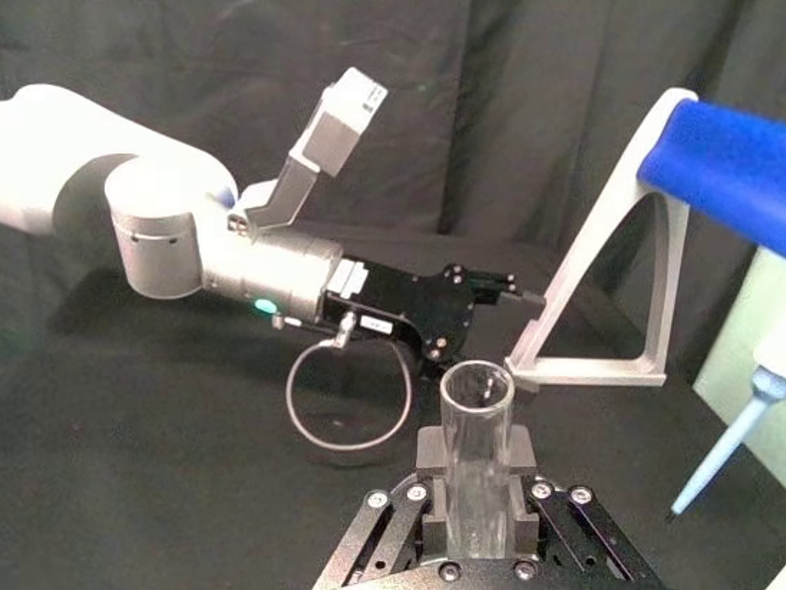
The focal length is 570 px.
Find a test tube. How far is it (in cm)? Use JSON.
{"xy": [478, 388], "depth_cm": 16.4}
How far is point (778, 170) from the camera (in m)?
0.337
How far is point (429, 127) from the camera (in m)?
0.774
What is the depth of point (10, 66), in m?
0.713
